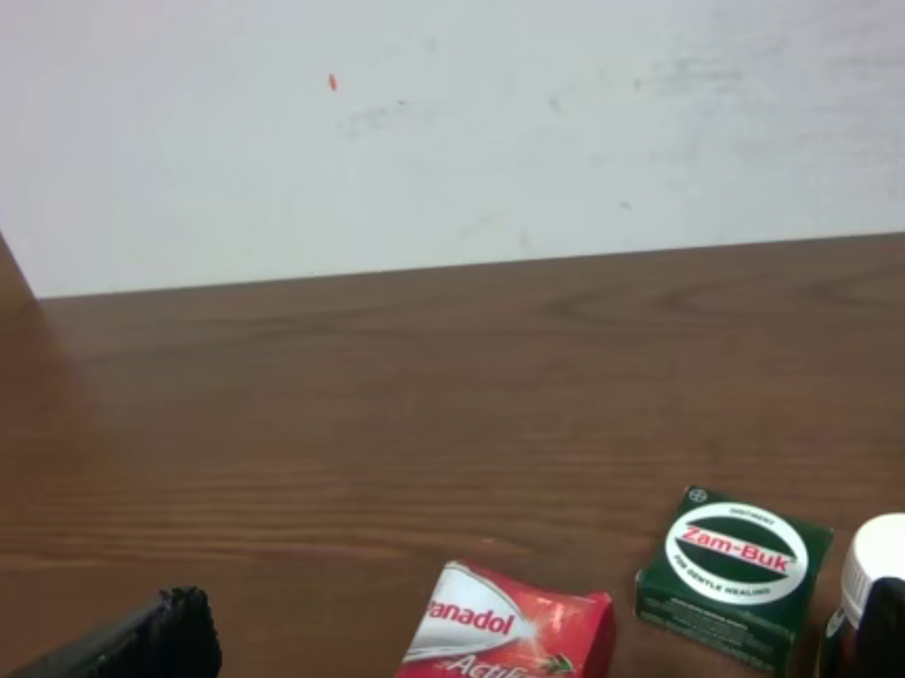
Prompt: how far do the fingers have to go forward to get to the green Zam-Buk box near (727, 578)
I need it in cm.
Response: approx. 13.4 centimeters

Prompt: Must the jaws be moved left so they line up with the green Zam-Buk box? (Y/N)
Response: N

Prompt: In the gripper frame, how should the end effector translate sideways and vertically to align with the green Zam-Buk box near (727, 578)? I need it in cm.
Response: right by 8.3 centimeters, then down by 11.6 centimeters

